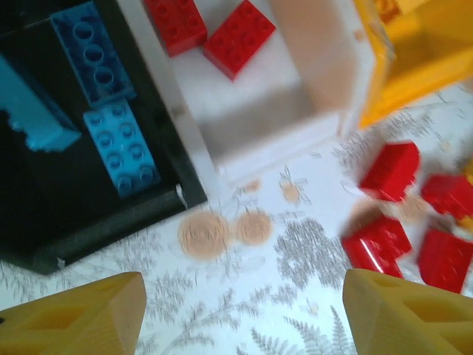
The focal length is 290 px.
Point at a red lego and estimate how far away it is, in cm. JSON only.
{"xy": [245, 31], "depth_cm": 21.1}
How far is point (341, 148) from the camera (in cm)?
24.7
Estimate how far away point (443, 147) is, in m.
0.261
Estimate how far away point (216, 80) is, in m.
0.226
